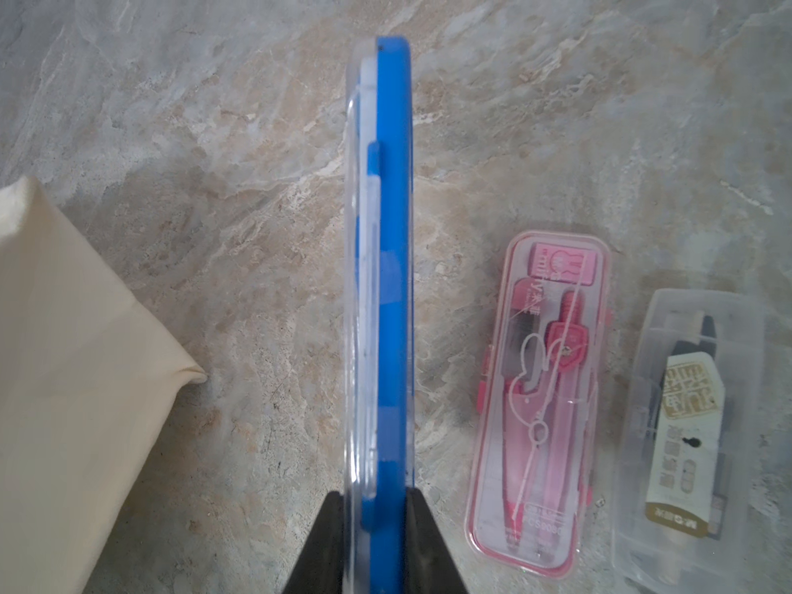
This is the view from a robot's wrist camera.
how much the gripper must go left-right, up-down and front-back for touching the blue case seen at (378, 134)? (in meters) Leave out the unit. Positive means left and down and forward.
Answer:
(-0.001, -0.088, 0.031)
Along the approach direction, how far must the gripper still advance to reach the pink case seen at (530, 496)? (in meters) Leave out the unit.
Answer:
0.049
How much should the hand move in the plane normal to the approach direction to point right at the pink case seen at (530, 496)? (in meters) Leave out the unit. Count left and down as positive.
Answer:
(-0.079, 0.063)
